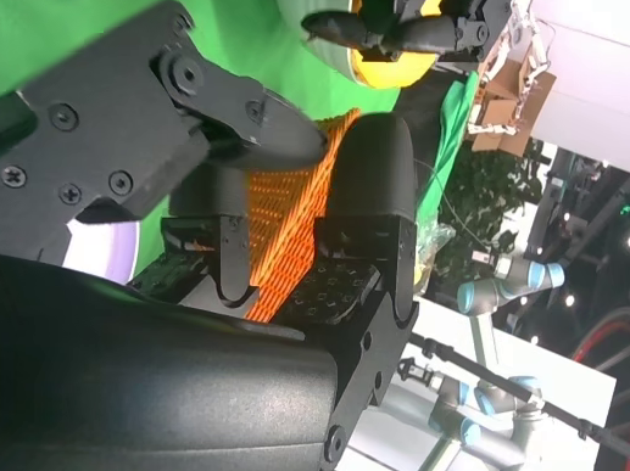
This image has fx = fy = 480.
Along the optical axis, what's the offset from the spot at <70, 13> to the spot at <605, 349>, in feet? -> Approximately 18.4 feet.
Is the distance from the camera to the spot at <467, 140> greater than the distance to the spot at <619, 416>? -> No.
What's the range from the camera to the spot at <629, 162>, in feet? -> Approximately 8.8 feet.
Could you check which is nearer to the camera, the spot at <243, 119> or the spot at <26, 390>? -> The spot at <26, 390>.
